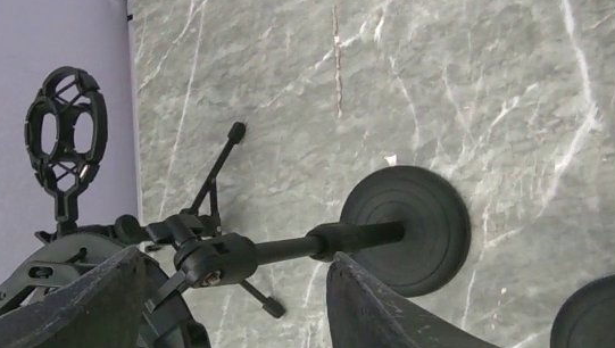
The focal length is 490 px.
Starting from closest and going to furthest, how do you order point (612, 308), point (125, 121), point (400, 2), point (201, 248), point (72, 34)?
point (201, 248) → point (612, 308) → point (400, 2) → point (72, 34) → point (125, 121)

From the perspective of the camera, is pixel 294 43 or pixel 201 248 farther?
pixel 294 43

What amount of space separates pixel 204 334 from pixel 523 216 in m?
0.274

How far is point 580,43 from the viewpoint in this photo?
37.1cm

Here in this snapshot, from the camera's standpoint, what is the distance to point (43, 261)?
19.9cm

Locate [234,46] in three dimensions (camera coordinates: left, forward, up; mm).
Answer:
(80, 531, 137)

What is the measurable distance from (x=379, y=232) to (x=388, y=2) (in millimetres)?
206

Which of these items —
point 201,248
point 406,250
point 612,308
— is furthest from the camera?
point 406,250

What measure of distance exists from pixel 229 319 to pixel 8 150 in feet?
0.989

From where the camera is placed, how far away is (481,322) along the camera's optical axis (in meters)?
0.391

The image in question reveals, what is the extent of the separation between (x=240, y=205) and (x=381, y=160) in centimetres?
16.1

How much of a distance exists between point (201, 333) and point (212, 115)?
37.1 cm

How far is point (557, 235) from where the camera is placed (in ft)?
1.213

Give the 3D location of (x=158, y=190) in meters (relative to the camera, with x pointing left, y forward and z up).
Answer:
(0.181, 0.580, -0.020)

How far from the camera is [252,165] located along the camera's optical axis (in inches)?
20.10

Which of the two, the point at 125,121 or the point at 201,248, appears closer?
the point at 201,248

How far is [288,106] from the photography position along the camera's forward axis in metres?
0.492

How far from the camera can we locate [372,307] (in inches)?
3.86

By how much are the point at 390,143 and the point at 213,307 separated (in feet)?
0.858

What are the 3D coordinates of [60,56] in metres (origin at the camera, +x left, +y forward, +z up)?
(0.302, 0.578, 0.144)

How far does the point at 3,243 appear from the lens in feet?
1.588

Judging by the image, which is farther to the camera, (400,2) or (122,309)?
(400,2)

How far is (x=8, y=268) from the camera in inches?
19.01
